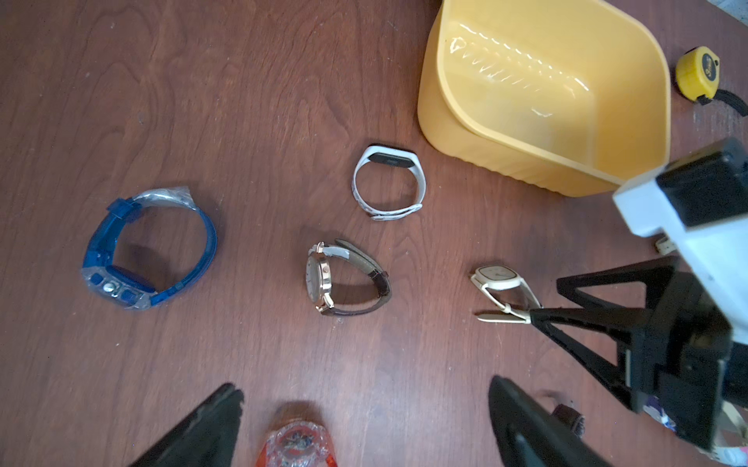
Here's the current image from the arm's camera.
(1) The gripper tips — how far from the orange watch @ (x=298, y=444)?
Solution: The fingertips are 13.0 cm from the orange watch @ (x=298, y=444).
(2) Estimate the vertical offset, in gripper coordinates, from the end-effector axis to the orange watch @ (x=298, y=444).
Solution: For the arm to point straight at the orange watch @ (x=298, y=444), its up/down shift in the gripper's own frame is 11.4 cm down.
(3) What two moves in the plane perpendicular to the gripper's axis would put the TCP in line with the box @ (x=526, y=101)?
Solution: To line the gripper up with the box @ (x=526, y=101) in its own frame, it should move 17.7 cm to the right and 8.3 cm up.
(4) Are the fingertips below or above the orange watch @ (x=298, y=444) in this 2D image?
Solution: In the 2D image, the fingertips are above the orange watch @ (x=298, y=444).
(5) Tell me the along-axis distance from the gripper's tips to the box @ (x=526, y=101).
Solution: Close to 26.5 cm.
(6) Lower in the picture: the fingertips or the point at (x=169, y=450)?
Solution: The point at (x=169, y=450) is lower in the picture.
